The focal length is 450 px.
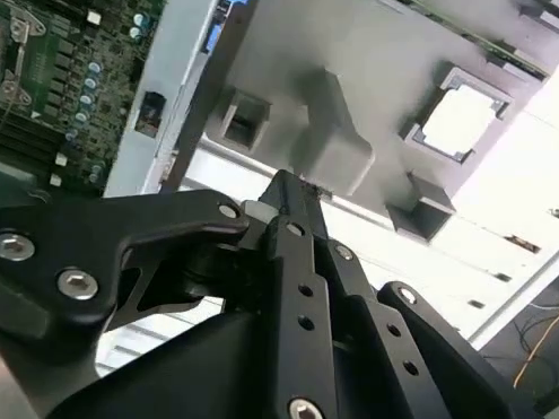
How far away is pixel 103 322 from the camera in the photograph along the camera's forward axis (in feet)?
0.220

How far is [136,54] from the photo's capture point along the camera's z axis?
0.323 m

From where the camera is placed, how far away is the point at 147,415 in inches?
2.34

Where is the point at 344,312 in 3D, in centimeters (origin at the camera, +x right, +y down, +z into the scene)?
(1.5, 2.4, 10.4)

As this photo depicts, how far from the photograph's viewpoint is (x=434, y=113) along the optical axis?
33.8cm

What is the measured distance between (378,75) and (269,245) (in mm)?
264

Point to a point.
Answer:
(291, 184)

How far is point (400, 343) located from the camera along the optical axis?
0.296 feet

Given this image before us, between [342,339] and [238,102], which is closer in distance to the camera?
[342,339]

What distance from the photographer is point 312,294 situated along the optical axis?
93mm

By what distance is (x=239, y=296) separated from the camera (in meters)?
0.108

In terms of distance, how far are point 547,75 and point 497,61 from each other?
1.29 inches

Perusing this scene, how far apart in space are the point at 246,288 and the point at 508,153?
0.341 metres

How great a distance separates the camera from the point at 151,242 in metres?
0.090

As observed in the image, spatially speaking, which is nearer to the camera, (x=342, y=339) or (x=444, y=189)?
(x=342, y=339)

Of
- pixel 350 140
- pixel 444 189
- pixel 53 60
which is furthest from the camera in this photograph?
pixel 444 189

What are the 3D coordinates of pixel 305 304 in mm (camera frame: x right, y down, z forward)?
(5, 19, 88)

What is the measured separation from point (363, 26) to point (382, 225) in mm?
175

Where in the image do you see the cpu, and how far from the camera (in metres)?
(462, 120), 0.340 metres
